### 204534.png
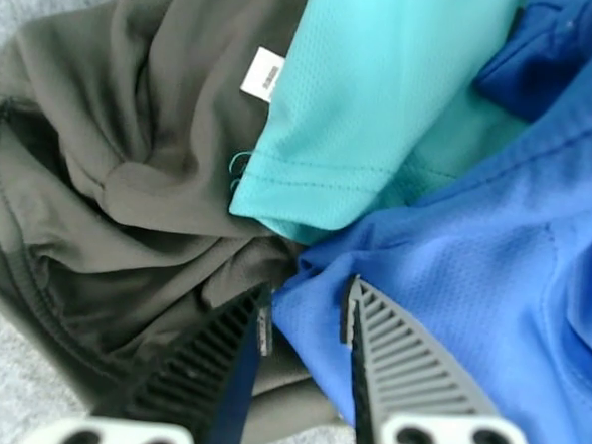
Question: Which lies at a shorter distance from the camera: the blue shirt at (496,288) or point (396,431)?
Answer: Point (396,431).

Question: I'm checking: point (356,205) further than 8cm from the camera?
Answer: Yes.

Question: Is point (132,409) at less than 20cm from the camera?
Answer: Yes.

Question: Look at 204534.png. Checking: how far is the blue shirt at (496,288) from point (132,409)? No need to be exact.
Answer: 9cm.

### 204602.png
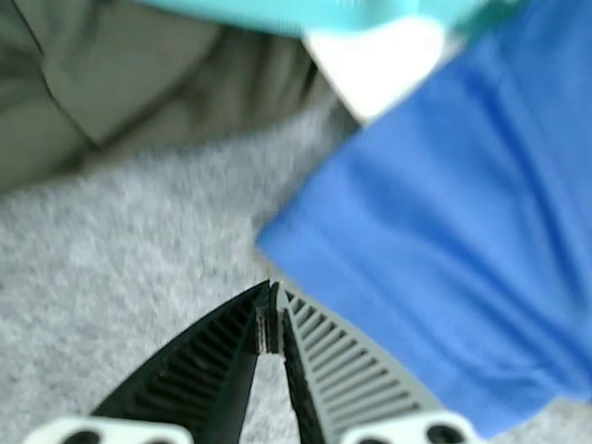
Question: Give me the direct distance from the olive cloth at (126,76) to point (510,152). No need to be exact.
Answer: 12cm.

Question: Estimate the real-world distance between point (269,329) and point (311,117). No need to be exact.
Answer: 7cm.

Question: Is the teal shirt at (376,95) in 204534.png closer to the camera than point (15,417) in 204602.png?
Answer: Yes.

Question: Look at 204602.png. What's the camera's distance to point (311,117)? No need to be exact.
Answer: 14cm.

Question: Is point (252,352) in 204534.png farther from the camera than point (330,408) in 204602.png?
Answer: Yes.

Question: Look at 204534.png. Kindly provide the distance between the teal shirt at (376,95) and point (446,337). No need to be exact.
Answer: 7cm.

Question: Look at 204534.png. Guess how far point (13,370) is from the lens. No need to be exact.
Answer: 15cm.

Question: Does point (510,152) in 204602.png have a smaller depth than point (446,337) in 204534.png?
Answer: No.

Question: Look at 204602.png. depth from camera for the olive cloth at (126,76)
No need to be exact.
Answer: 13cm.

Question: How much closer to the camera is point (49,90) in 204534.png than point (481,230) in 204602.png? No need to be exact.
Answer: 2cm.

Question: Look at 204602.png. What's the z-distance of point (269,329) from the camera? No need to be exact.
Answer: 12cm.

